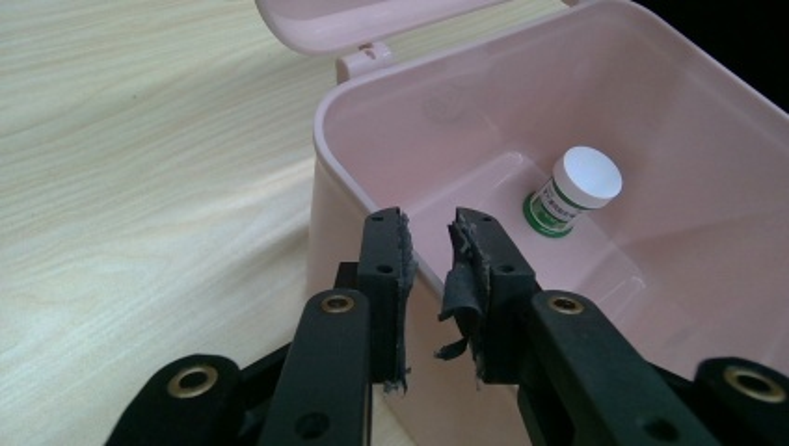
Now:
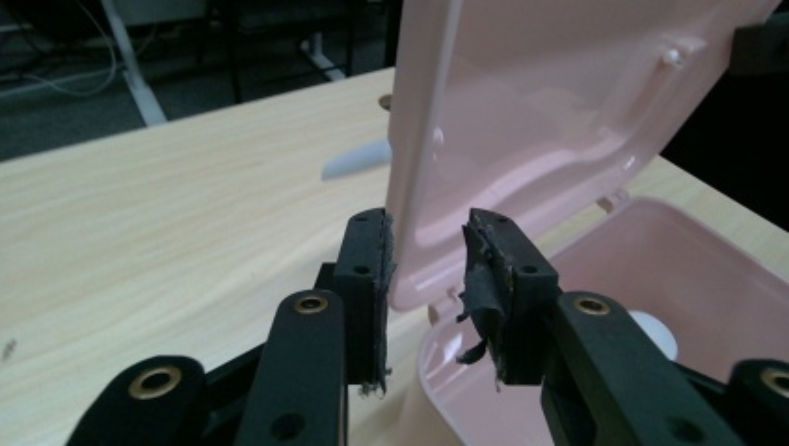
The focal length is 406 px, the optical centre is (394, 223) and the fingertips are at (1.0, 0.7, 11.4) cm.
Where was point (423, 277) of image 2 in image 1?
[321, 24]
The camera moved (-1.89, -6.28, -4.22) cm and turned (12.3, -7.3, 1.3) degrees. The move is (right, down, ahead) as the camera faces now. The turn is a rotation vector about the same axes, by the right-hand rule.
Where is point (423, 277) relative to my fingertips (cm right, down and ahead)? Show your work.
In image 1: (321, 24)
Lens distortion: small
With the camera's turn undone = (321, 24) rotated by (-12.3, 7.3, -1.3) degrees = (374, 126)
Shift in y = 126 - 277 = -151 px
Pixels from centre = 126 - 223 = -97 px
Depth = (focal length * move down - pixels from centre * move ahead) / shift = (406 * (-6.28) - (-97) * (-4.22)) / (-151) = (-2549.68 - 409.34) / (-151) = -2959.02 / (-151) = 19.6 cm
Right of the camera = (x - centre x) * depth / focal length = (423 - 394) * 19.6 / 406 = 1.4 cm
Down from the camera = (y - centre y) * depth / focal length = (277 - 223) * 19.6 / 406 = 2.6 cm
From the fingertips = (right, down, depth) - fingertips = (1.4, 2.6, 19.6) - (1.0, 0.7, 11.4) = (0.4, 1.9, 8.2) cm
Would closing now pinch that exact spot? no
